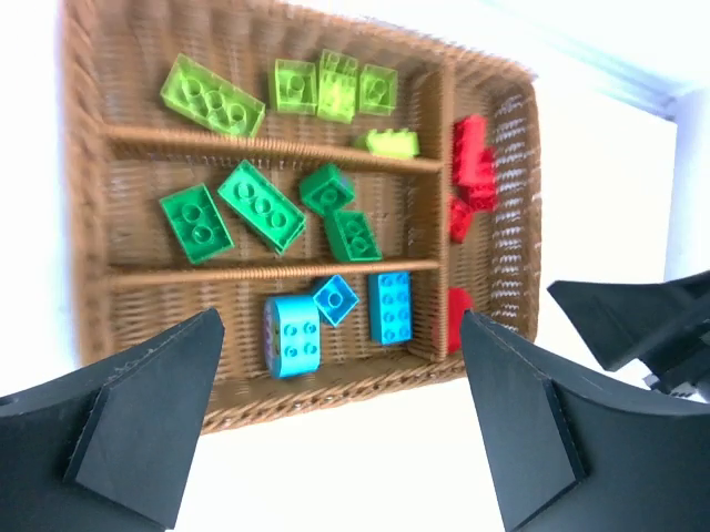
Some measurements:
The real width of the dark green lego at pixel (326, 188) is roughly 0.04 metres.
In reality, the green plastic brick at pixel (193, 91) is 0.04 metres wide.
Seen from the camera, the green plastic brick at pixel (193, 91) lies at a depth of 0.30 metres.
The red lego at pixel (459, 211) lies at roughly 0.42 metres from the camera.
